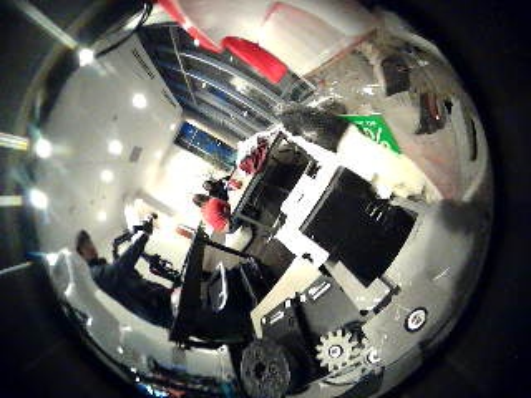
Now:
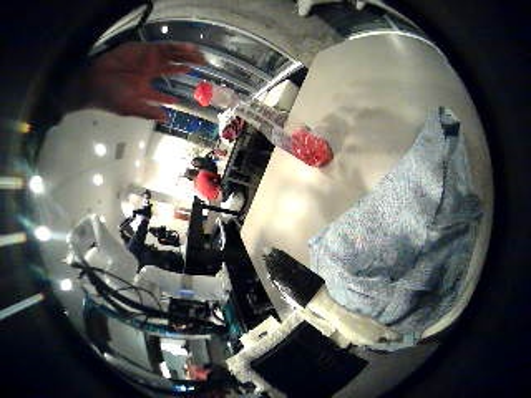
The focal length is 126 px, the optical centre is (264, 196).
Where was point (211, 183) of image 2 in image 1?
[220, 212]
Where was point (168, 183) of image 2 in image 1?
[178, 197]
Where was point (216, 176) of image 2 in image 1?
[226, 205]
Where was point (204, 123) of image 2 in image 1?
[223, 146]
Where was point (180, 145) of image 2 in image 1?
[195, 162]
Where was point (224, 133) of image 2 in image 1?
[242, 164]
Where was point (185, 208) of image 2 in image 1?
[188, 225]
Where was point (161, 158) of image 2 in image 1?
[175, 171]
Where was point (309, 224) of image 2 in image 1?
out of view
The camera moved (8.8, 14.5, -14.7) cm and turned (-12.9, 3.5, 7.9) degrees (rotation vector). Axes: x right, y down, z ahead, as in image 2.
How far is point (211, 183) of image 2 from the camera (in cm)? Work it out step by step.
Match in image 1: (220, 212)
Lens distortion: small
Corrected for the turn = (220, 212) rotated by (12.9, -3.5, -7.9) degrees = (212, 190)
Disparity in y = 190 - 183 = 7 px, too small to triangulate
Depth by eye: about 185.1 cm
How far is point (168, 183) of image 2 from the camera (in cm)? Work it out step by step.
Match in image 1: (178, 197)
Lens distortion: too large to triangulate
Depth by eye: about 503.8 cm
